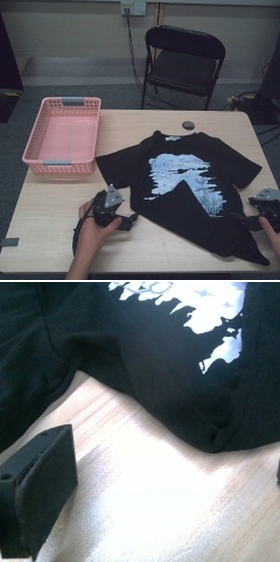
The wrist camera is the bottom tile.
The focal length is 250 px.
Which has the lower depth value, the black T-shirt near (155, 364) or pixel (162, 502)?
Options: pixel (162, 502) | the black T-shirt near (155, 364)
pixel (162, 502)
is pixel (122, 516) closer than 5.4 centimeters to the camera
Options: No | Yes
No
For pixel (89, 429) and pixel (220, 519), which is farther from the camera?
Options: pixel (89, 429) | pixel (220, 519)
pixel (89, 429)
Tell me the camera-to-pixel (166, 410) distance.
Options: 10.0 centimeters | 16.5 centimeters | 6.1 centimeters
10.0 centimeters
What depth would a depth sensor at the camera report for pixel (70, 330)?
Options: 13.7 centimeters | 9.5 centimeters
13.7 centimeters
